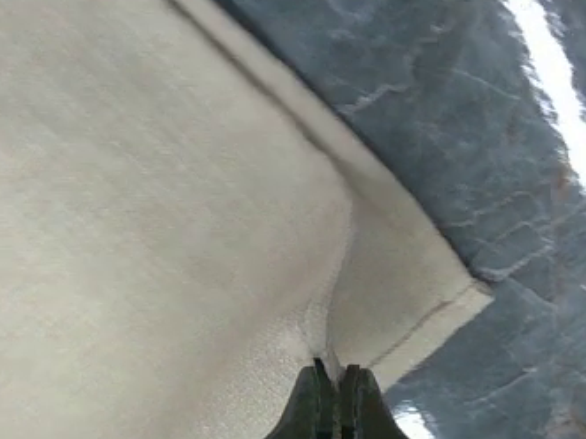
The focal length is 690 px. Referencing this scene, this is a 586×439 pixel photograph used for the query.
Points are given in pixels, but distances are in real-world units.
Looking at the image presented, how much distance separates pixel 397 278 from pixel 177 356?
0.073m

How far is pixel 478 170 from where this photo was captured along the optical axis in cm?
17.1

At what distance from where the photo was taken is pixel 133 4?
0.166 metres

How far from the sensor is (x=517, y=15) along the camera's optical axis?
0.504ft

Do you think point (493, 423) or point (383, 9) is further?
point (493, 423)

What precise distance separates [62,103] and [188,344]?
0.077 meters

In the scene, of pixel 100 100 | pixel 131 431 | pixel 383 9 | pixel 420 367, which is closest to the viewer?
pixel 383 9

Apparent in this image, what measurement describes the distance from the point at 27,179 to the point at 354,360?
0.104 m

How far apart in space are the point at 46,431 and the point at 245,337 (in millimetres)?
85

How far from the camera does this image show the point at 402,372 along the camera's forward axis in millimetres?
203

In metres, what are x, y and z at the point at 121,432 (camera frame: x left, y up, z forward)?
(0.058, -0.072, 0.232)

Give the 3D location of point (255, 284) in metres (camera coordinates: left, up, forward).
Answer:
(0.010, -0.018, 0.196)

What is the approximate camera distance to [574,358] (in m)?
0.192

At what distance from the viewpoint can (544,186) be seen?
0.559 feet

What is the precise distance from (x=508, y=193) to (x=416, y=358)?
58 millimetres

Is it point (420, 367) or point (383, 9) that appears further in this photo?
point (420, 367)

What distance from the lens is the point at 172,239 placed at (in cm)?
19.3

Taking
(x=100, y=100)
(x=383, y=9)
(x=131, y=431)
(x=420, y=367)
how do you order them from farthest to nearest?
(x=131, y=431) > (x=420, y=367) > (x=100, y=100) > (x=383, y=9)

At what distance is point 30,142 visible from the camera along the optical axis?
0.187m

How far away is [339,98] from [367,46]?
0.045ft

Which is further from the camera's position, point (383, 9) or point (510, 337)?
point (510, 337)

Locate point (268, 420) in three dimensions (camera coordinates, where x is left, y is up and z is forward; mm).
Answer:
(8, -65, 219)

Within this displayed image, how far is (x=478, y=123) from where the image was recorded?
16.6 centimetres
